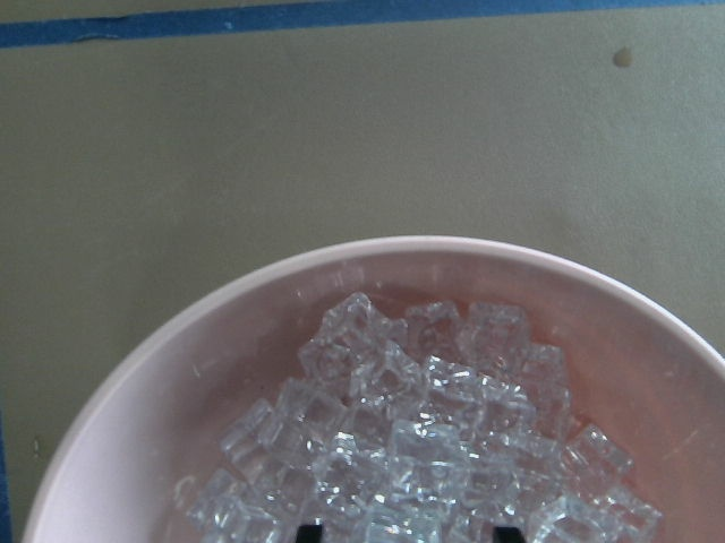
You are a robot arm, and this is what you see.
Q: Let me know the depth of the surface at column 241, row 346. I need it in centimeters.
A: Around 16.3 cm.
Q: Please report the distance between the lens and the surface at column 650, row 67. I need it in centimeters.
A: Around 21.7 cm.
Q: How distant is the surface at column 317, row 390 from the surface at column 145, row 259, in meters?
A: Around 0.096 m.
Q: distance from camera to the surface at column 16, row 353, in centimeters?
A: Around 22.3 cm.
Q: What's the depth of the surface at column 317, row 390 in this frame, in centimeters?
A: Around 18.5 cm.
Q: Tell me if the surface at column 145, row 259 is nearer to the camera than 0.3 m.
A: Yes.
